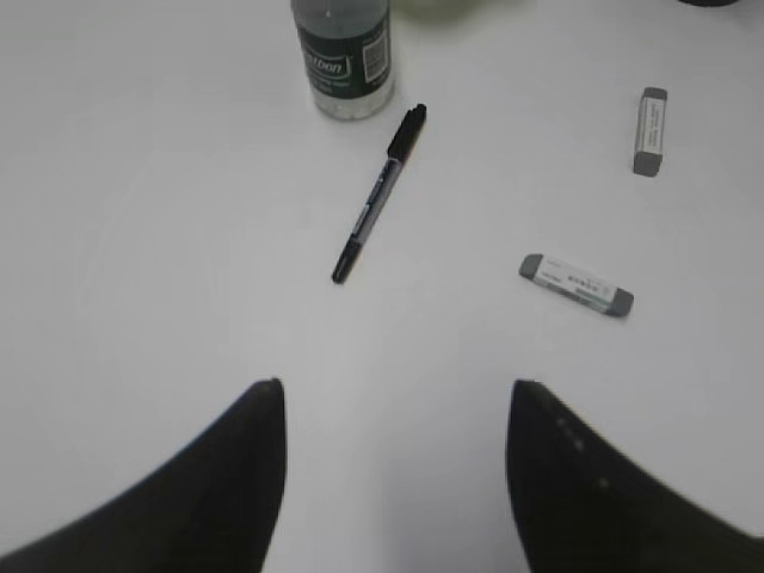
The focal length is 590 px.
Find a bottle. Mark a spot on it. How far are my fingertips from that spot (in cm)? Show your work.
Where the fingertips would meet: at (395, 438), depth: about 12.0 cm
Bottle: at (343, 32), depth: about 33.9 cm
Forward = object depth - fingertip depth = 33.9 - 12.0 = 21.9 cm
Right of the fingertips: about -2.5 cm
Down from the fingertips: about -16.9 cm
Distance = sqrt(forward^2 + right^2 + down^2) = sqrt(21.9^2 + (-2.5)^2 + (-16.9)^2) = 27.8 cm
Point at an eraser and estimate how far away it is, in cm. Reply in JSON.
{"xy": [648, 146], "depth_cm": 38.2}
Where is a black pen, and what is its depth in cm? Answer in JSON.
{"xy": [404, 140], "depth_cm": 39.3}
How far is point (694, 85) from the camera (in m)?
0.414
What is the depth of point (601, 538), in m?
0.073
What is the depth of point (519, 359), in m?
0.339
